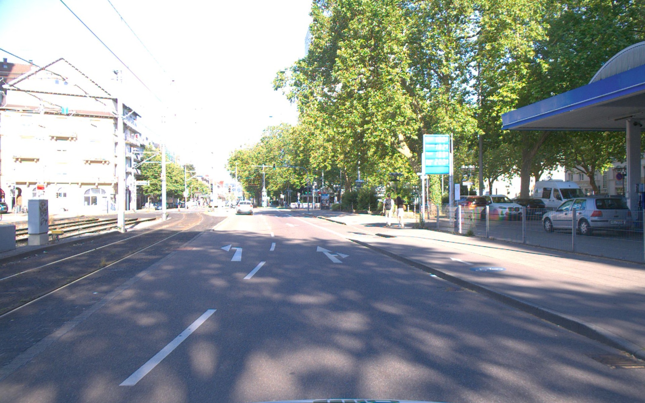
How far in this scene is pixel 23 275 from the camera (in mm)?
9776

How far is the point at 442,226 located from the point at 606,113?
7.94m

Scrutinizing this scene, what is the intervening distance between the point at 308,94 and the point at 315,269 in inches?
1217

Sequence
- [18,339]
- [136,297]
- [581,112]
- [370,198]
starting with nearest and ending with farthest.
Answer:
[18,339], [136,297], [581,112], [370,198]

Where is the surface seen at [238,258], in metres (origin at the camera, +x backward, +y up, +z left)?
(-13.32, -1.40, 2.19)

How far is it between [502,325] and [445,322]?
0.69m

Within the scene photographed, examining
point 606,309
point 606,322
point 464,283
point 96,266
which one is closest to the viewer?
point 606,322

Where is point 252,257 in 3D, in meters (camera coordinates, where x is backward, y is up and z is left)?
(-13.40, -1.40, 1.87)

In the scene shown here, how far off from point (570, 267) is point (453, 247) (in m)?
4.78

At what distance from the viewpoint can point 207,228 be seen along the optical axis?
967 inches

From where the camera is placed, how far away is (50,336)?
5.71m

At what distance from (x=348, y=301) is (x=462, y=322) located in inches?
75.2

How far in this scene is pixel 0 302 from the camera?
25.2 ft

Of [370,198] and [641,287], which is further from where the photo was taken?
[370,198]

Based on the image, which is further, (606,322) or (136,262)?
(136,262)

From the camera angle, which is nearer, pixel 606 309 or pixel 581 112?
pixel 606 309

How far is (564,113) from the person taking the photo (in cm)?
2094

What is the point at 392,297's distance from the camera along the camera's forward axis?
841 centimetres

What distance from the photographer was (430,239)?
17.9m

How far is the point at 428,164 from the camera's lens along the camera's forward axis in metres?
26.6

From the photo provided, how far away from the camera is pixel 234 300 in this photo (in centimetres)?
794

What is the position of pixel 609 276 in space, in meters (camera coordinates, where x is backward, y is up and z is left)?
(-9.40, -1.30, -4.88)

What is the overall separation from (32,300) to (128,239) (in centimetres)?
1125
